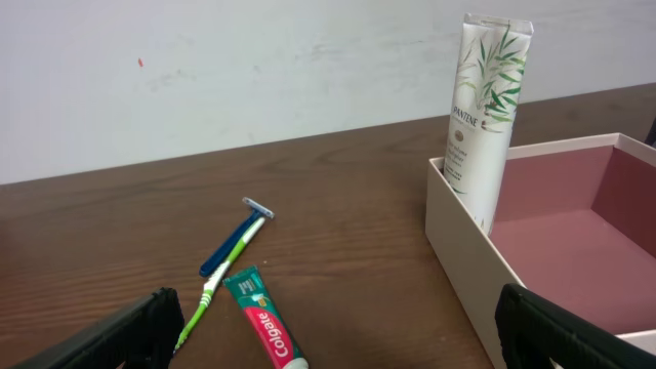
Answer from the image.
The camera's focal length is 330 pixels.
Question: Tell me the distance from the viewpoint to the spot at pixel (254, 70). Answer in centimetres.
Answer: 55 cm

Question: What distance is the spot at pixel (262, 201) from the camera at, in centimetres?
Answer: 45 cm

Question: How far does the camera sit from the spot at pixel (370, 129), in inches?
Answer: 24 in

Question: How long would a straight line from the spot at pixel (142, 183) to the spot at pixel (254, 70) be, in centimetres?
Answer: 26 cm

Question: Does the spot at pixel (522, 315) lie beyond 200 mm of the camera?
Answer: No

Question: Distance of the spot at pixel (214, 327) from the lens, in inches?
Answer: 11 in

